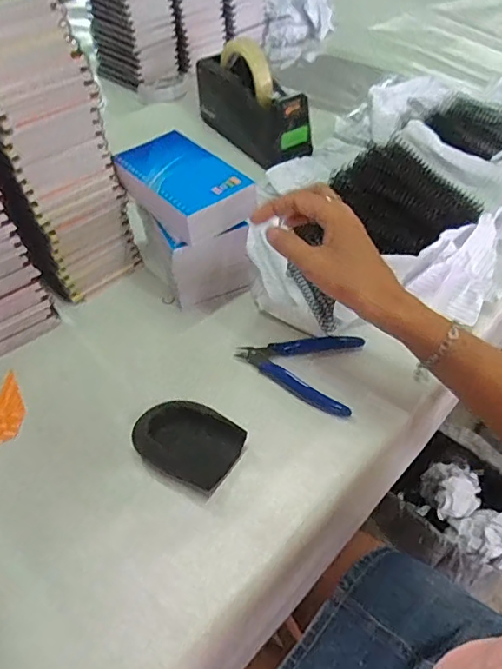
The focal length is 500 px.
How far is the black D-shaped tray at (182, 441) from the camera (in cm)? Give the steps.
Opposite edges: (143, 413), (231, 469)
True span ~ 9.0 cm
Span in pixels = sqrt((231 - 143)**2 + (469 - 413)**2) = 104 px
Depth = focal length * true span / span in pixels = 500 * 9.0 / 104 = 43.3 cm
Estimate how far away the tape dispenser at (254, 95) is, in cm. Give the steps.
Opposite edges: (208, 56), (301, 157)
True span ~ 19.8 cm
Span in pixels = sqrt((301 - 208)**2 + (157 - 56)**2) = 137 px
Depth = focal length * true span / span in pixels = 500 * 19.8 / 137 = 72.3 cm
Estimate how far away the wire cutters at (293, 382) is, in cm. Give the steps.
Opposite edges: (237, 348), (350, 415)
True span ~ 13.1 cm
Span in pixels = sqrt((350 - 237)**2 + (415 - 348)**2) = 131 px
Depth = focal length * true span / span in pixels = 500 * 13.1 / 131 = 50.0 cm
